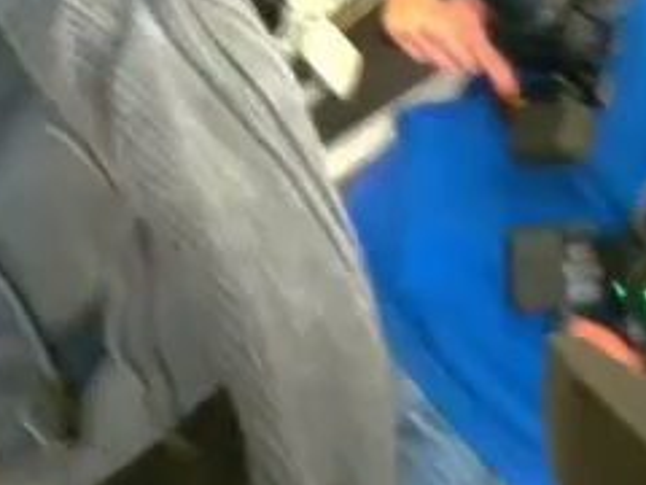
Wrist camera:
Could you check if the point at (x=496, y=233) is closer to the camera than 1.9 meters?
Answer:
Yes
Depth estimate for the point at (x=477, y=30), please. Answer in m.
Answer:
Approx. 0.668 meters
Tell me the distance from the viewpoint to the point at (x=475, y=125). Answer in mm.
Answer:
Approx. 775 millimeters
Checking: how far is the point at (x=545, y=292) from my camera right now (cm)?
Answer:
Approx. 63.0 centimeters
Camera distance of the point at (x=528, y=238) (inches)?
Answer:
Approx. 24.9 inches
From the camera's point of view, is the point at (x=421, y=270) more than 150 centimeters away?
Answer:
No
